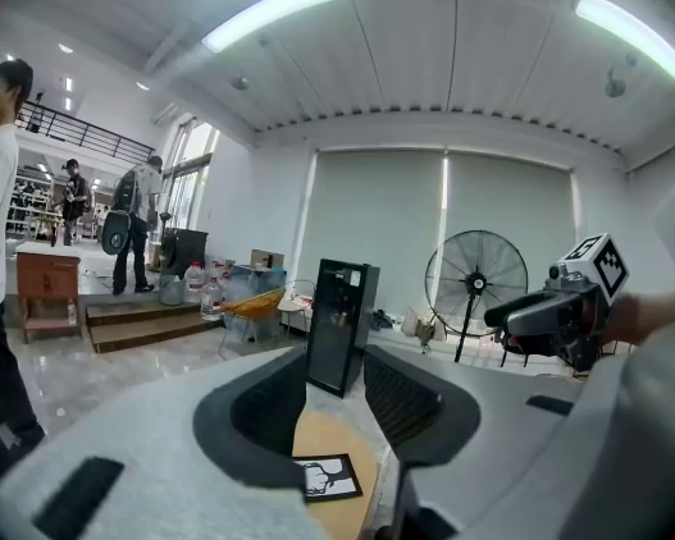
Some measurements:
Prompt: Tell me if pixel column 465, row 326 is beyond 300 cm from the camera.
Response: No

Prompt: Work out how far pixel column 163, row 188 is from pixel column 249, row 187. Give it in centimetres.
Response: 488 cm

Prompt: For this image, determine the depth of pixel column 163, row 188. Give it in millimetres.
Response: 4690 mm

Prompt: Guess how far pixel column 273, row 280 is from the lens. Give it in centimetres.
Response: 225 cm

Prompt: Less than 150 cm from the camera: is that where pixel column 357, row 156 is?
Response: No

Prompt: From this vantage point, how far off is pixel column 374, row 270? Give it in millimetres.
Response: 1541 mm

